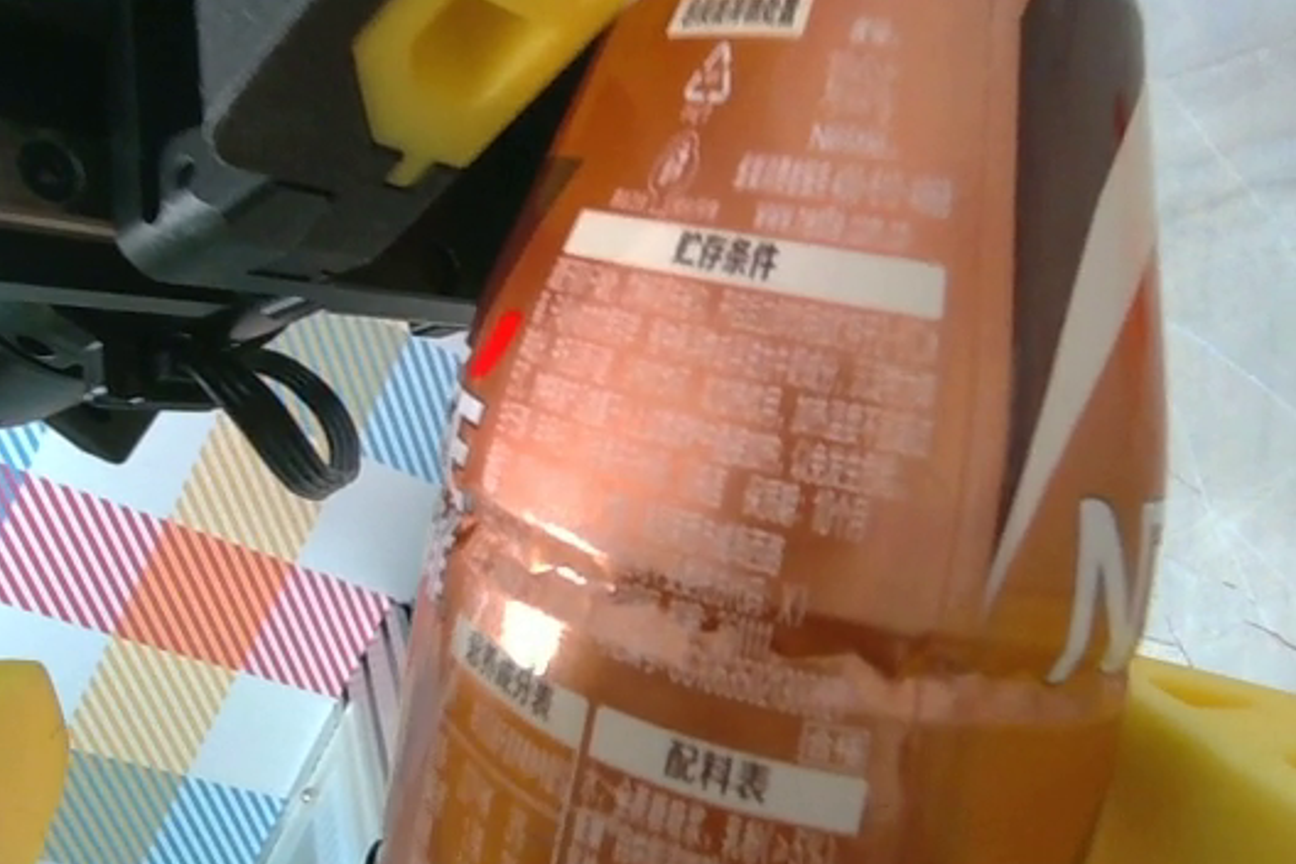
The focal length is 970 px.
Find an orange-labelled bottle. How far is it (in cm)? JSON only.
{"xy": [784, 607], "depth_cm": 5.9}
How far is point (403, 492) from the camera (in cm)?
64.7
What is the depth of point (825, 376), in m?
0.06
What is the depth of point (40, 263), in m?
0.09
